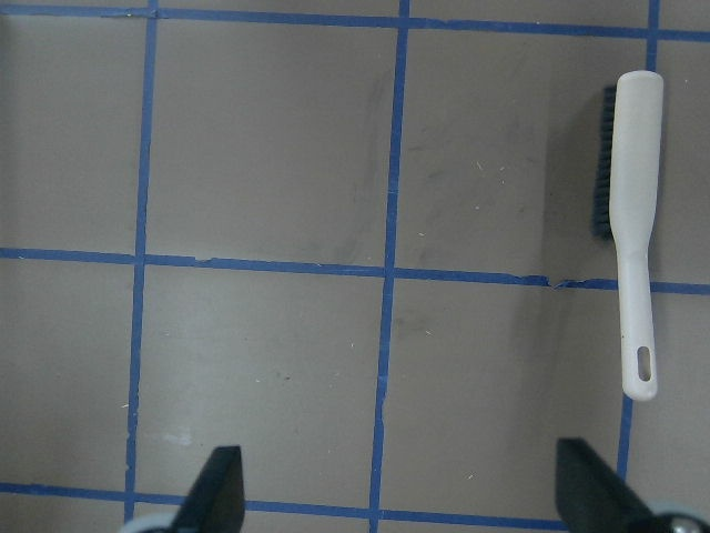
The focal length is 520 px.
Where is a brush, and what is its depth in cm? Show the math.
Position in the image: (627, 174)
Endpoints: (623, 391), (629, 72)
Size in pixels = √((629 − 623)² + (391 − 72)²) = 319 px
Real size ≈ 26.6 cm
Depth = focal length × real size ÷ size in pixels = 520 × 26.6 ÷ 319 = 43.4 cm
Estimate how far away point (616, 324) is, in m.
0.49
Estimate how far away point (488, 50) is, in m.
0.49
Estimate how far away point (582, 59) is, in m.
0.48
